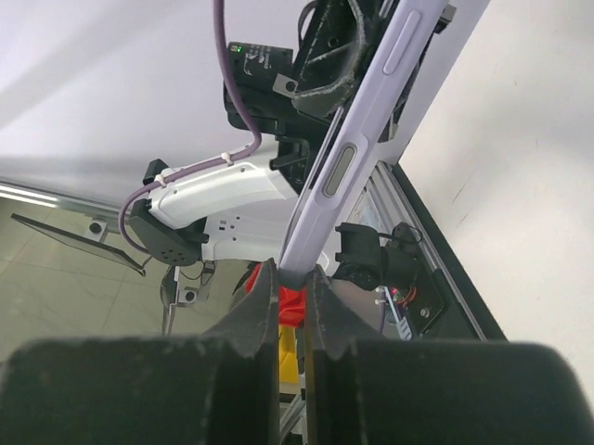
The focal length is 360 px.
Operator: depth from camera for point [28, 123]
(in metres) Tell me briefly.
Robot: The estimated depth of point [28, 123] from the camera is 0.699 m.
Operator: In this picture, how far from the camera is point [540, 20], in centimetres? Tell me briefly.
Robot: The distance from the camera to point [540, 20] is 45.7 cm.
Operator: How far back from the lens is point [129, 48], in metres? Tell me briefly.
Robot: In camera coordinates, point [129, 48] has a depth of 0.622 m.
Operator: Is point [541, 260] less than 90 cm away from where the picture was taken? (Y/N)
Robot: Y
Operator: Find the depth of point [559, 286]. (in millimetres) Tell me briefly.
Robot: The distance from the camera to point [559, 286] is 355 mm.
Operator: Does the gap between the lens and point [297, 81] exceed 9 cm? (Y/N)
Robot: Y
